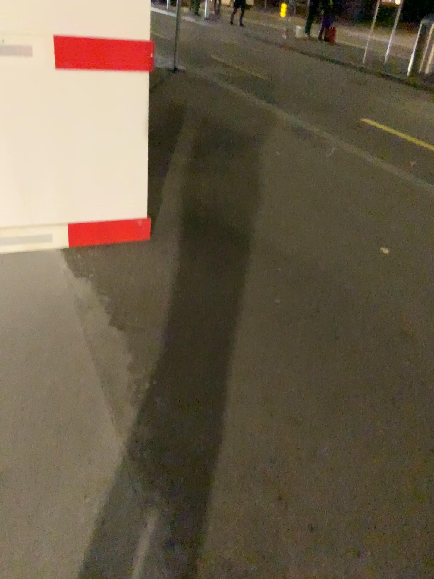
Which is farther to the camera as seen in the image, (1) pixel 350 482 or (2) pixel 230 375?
(2) pixel 230 375

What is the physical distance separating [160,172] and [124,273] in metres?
1.92

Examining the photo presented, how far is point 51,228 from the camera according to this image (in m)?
2.72

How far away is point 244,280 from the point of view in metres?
2.65

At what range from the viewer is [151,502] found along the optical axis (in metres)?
1.47

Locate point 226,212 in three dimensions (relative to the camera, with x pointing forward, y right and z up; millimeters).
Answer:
(3486, 72, 516)

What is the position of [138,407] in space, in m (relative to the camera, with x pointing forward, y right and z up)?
(1.78, -0.29, -0.46)

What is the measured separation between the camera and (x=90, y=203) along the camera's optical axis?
9.11ft

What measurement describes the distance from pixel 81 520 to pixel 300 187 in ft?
11.2

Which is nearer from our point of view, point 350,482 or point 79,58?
point 350,482

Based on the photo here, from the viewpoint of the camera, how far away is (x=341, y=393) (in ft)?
6.57

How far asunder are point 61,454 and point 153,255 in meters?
1.41

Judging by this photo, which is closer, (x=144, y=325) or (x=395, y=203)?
(x=144, y=325)

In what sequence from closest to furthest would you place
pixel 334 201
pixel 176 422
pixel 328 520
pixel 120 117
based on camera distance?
1. pixel 328 520
2. pixel 176 422
3. pixel 120 117
4. pixel 334 201

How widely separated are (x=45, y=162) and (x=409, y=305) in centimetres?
213

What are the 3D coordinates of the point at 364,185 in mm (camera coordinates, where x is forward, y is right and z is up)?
(4488, 1390, 919)

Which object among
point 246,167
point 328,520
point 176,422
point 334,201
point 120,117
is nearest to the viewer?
point 328,520

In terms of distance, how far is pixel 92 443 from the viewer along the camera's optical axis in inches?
64.3

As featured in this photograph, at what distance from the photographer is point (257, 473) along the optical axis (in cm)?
161

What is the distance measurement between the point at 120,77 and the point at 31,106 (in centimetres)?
47

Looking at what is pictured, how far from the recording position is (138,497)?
1.47 metres

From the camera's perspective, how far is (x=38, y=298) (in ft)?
7.43

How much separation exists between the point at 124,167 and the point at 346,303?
1475 mm
